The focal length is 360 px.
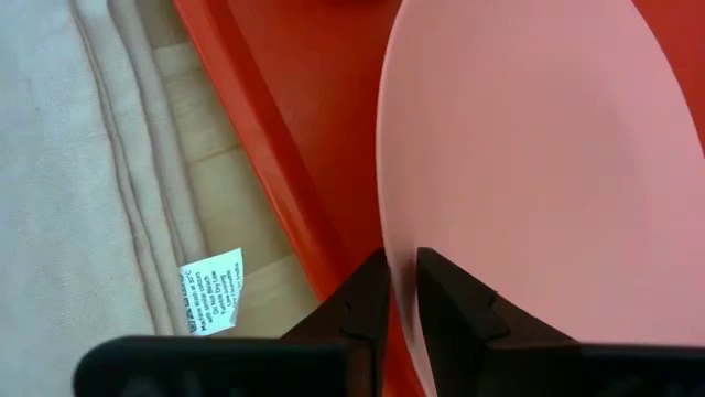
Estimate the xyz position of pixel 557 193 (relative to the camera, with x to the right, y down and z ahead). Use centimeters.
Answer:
(10.0, -0.4, 17.4)

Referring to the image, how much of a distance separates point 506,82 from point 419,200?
0.253 feet

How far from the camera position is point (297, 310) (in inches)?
5.70

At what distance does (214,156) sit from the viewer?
0.466ft

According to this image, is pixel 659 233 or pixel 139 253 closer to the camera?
pixel 139 253

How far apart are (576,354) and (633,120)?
22.4cm

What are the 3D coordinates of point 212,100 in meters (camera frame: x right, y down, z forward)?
(-0.058, -0.041, 0.144)

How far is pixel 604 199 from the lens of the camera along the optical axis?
0.189 m

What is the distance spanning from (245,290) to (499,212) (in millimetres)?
110

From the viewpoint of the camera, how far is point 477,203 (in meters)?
0.147

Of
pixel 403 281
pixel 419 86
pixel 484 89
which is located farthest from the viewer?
pixel 484 89

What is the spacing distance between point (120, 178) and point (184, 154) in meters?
0.022

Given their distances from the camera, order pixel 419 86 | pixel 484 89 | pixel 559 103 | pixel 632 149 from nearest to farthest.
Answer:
pixel 419 86 → pixel 484 89 → pixel 559 103 → pixel 632 149

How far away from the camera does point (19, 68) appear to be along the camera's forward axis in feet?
0.387

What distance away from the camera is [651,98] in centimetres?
20.2

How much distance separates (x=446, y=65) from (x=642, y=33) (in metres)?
0.142

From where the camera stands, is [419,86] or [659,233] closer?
[419,86]

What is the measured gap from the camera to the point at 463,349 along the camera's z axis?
63 millimetres

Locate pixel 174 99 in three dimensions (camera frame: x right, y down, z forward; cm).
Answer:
(-6.9, -3.9, 13.5)

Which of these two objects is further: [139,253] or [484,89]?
[484,89]

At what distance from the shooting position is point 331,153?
0.530 feet

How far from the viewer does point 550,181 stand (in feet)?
0.565

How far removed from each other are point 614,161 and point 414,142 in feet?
0.471
